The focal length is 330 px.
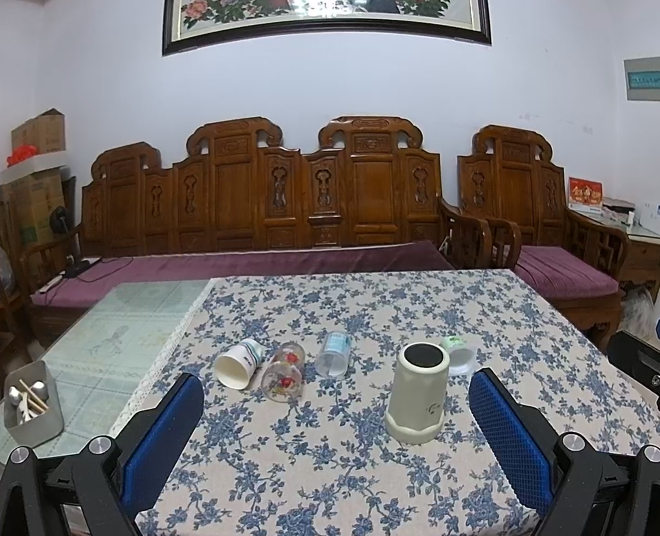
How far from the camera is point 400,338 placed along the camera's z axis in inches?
27.18

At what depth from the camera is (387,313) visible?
79.2 centimetres

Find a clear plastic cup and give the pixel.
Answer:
(333, 354)

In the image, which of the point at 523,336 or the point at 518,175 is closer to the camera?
the point at 523,336

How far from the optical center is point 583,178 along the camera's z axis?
1.554m

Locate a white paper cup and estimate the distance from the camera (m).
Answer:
(238, 364), 0.539 m

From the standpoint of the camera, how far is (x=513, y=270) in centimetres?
111.8

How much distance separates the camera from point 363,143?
5.211 feet

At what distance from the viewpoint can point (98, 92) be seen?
149.4cm

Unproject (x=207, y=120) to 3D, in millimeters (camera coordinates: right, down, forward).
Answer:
(-669, -803, 1590)

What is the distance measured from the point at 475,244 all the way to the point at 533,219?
77.5 centimetres

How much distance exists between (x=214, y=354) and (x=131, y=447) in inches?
24.43

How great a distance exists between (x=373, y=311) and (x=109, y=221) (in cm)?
173.7

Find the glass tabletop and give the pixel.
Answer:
(122, 339)

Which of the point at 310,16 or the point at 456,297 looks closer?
the point at 456,297

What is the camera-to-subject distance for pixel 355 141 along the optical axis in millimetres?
1588

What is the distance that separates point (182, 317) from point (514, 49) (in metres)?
2.087

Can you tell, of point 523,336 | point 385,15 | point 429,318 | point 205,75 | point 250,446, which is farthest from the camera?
point 205,75

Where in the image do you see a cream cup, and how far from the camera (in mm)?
(419, 393), 394 mm

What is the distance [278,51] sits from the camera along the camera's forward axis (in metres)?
1.463

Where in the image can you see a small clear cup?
(458, 354)

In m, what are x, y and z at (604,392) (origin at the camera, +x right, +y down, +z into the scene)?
(0.532, 0.236, 0.443)

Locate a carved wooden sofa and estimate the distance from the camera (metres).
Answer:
(257, 215), 1.660 metres
